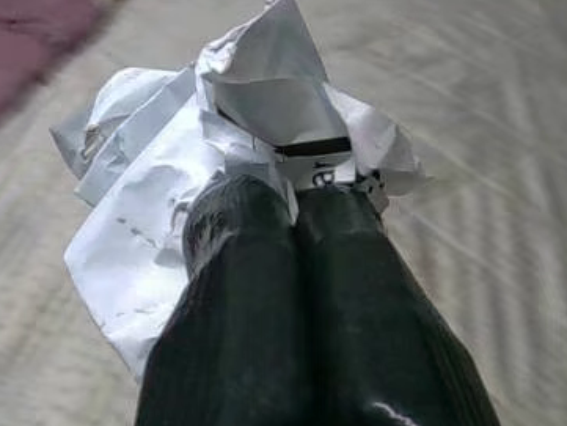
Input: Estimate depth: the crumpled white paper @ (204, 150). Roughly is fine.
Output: about 10 cm
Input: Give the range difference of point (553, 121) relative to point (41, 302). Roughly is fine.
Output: about 24 cm
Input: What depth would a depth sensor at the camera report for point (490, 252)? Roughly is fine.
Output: about 59 cm
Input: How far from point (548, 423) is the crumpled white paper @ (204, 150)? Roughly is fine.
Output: about 44 cm
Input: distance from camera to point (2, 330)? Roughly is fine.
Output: about 49 cm
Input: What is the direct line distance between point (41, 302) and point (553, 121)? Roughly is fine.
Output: about 59 cm
